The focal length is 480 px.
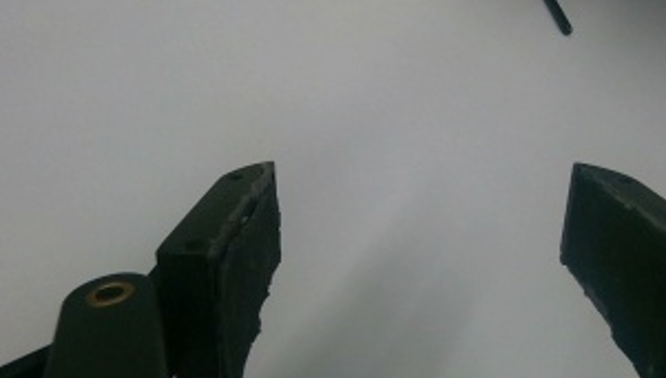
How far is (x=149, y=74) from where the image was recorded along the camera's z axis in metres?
0.23

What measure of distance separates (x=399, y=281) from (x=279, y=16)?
0.529 ft

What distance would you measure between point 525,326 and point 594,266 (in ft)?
0.36

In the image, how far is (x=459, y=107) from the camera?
0.792 ft

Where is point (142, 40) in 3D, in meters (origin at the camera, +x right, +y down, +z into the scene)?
(-0.094, -0.074, 0.245)

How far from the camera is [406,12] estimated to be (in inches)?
10.92

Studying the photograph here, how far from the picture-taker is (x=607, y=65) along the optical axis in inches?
10.68

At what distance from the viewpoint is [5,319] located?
6.80 inches

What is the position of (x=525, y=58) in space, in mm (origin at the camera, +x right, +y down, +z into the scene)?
(112, -76, 267)

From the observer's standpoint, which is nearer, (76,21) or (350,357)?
(350,357)

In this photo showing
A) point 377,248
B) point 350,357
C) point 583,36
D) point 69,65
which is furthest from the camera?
point 583,36

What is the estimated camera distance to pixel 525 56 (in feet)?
0.88

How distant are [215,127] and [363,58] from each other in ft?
0.28

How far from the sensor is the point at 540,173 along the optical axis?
224mm

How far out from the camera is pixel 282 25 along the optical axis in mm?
261

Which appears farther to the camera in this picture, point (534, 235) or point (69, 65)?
point (69, 65)

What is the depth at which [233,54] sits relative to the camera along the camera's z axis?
9.69 inches

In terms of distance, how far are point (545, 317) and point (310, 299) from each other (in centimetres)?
9.4

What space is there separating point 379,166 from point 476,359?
0.09 m

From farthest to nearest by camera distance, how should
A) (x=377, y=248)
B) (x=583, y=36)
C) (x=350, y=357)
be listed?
1. (x=583, y=36)
2. (x=377, y=248)
3. (x=350, y=357)

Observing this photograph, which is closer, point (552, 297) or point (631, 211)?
point (631, 211)

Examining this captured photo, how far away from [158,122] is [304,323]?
0.11m

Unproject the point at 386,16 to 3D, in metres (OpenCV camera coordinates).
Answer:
(0.031, -0.100, 0.273)
